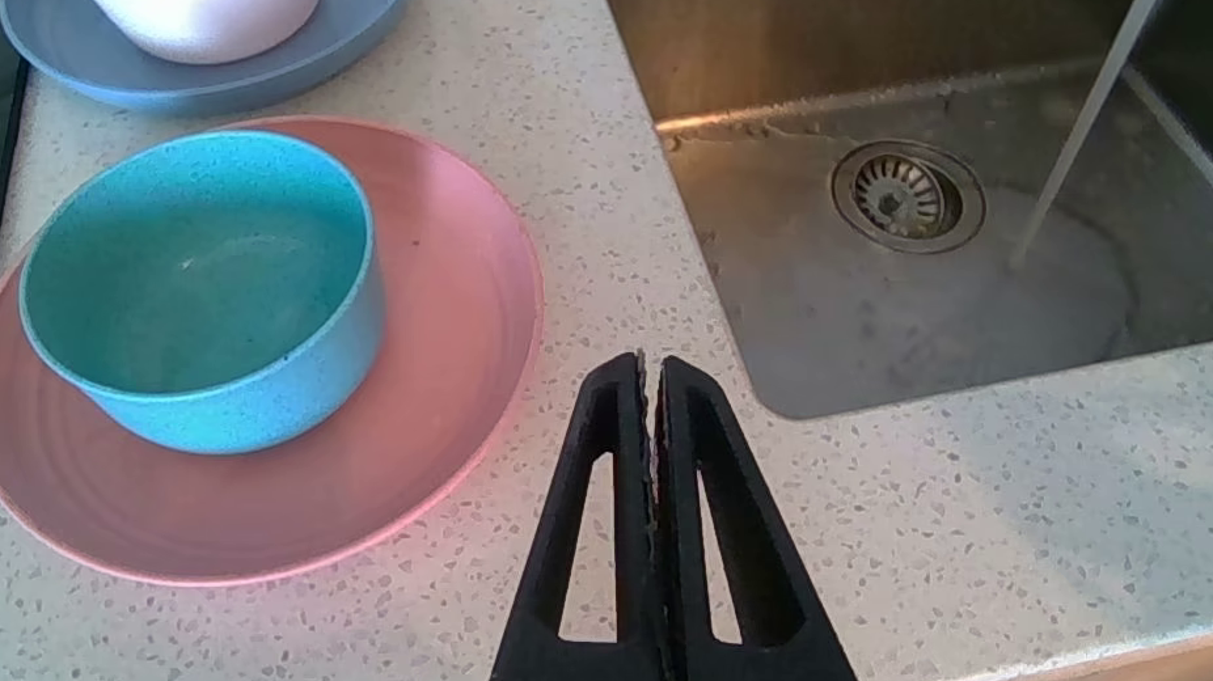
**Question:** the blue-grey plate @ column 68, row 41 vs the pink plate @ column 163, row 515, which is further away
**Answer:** Of the blue-grey plate @ column 68, row 41 and the pink plate @ column 163, row 515, the one with the larger depth is the blue-grey plate.

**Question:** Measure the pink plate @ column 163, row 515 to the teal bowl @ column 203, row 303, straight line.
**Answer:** The real-world distance between the pink plate @ column 163, row 515 and the teal bowl @ column 203, row 303 is approximately 8.5 centimetres.

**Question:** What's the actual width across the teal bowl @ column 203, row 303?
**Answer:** For the teal bowl @ column 203, row 303, the width is 11.4 centimetres.

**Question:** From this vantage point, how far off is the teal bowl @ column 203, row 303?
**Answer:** The teal bowl @ column 203, row 303 is at a depth of 32.6 centimetres.

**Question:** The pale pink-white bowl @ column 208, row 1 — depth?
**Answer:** The pale pink-white bowl @ column 208, row 1 appears at a camera distance of 36.8 centimetres.

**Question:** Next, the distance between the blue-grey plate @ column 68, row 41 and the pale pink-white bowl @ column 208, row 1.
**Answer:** The estimated distance from the pale pink-white bowl @ column 208, row 1 to the blue-grey plate @ column 68, row 41 is 8.0 centimetres.

